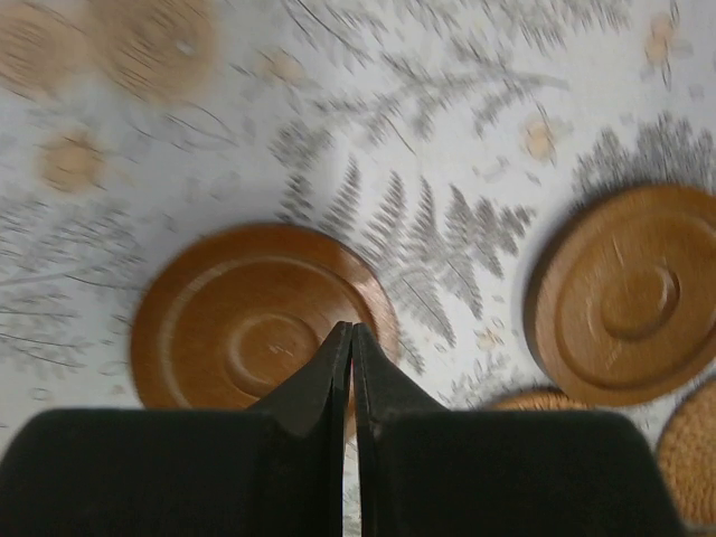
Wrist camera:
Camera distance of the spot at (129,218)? It's roughly 0.165 m from the lens.
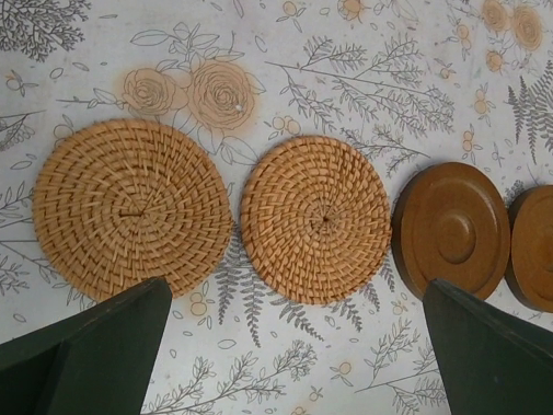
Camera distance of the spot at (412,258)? It's roughly 0.286 m from the lens.
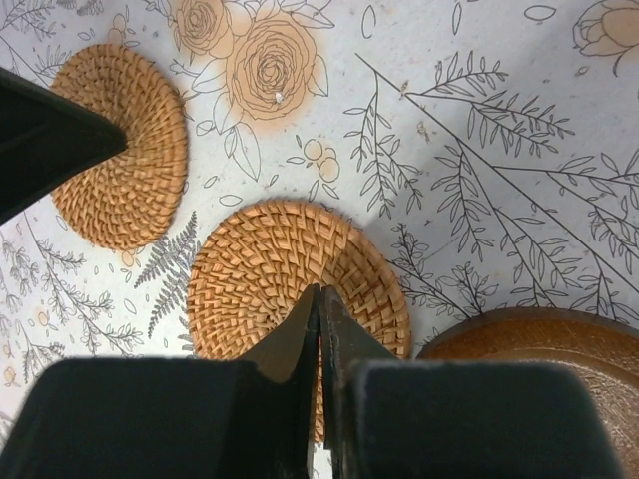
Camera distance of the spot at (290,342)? It's roughly 0.089 m from the lens.
